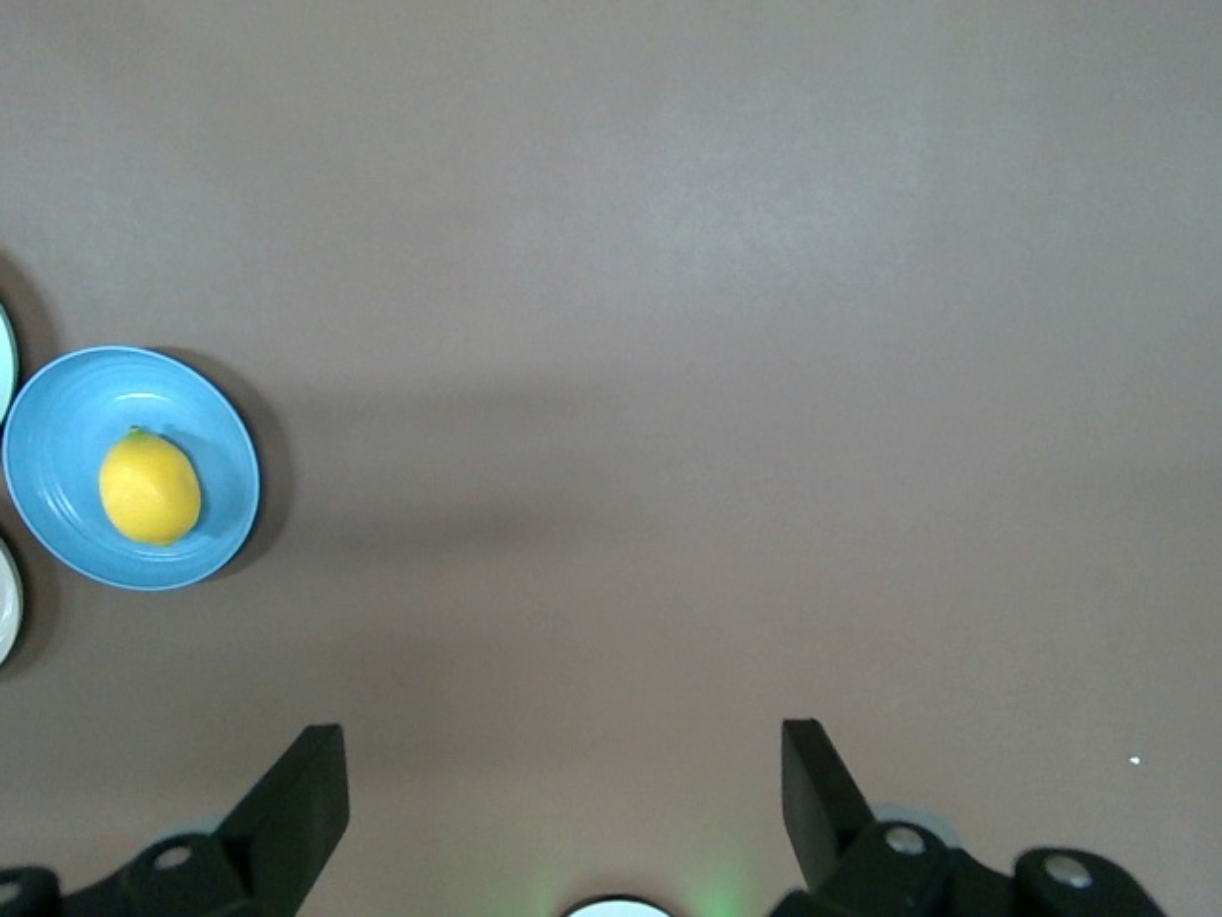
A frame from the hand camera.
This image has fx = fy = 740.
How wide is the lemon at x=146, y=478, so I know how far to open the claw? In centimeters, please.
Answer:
8.1
